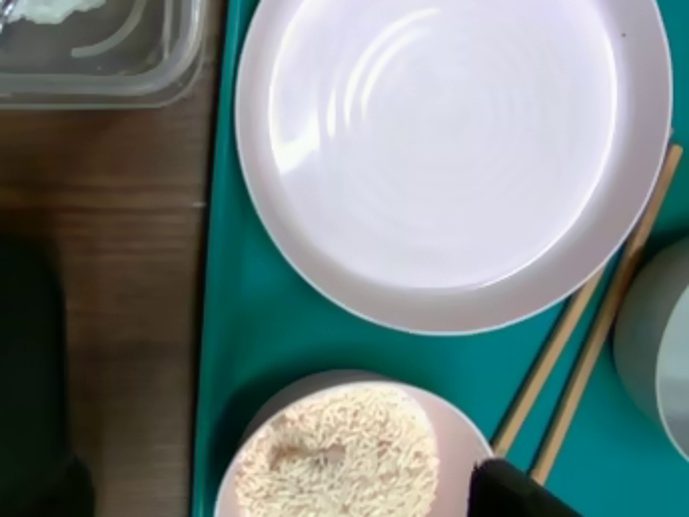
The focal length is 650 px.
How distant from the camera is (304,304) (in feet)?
0.949

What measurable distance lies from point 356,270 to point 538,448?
13.6 centimetres

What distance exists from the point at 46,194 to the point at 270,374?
0.124 m

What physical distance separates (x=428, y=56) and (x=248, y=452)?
7.35 inches

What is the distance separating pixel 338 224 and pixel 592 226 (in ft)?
0.379

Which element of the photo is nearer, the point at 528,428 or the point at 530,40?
the point at 530,40

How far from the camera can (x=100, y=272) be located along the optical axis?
0.268 metres

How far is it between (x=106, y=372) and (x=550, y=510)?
23.7 cm

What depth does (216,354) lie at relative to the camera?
11.13 inches

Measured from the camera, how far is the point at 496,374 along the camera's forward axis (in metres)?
0.318

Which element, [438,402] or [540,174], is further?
[540,174]

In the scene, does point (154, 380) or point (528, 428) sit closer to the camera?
point (154, 380)

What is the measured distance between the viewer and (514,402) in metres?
0.323

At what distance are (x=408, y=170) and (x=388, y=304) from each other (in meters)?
0.059

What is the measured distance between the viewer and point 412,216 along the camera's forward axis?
0.948 ft

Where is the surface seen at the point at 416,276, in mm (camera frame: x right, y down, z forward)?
(31, 8, 294)

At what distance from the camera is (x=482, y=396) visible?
0.319 metres

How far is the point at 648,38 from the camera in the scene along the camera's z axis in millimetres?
284

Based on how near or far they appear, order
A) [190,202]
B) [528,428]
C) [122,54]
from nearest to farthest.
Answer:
[122,54]
[190,202]
[528,428]

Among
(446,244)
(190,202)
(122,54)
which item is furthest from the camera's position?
(446,244)

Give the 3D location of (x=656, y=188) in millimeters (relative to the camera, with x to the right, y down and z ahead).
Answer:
(143, -32, 313)

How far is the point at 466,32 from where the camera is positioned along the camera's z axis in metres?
0.279

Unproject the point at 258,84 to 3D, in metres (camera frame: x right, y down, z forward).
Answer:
(-0.034, -0.069, 0.255)
